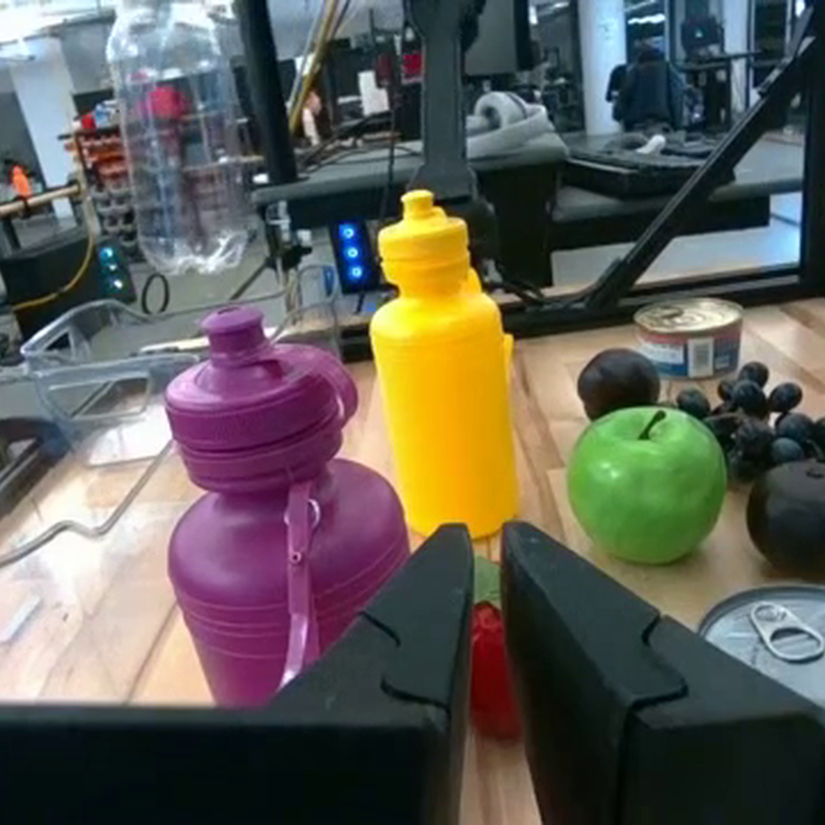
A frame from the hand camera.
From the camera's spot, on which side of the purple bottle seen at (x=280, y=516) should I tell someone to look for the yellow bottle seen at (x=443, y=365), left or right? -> Right
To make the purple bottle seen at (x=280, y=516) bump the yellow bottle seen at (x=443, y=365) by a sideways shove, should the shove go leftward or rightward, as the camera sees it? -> Rightward
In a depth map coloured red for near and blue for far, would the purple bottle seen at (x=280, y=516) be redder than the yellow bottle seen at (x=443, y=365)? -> Yes
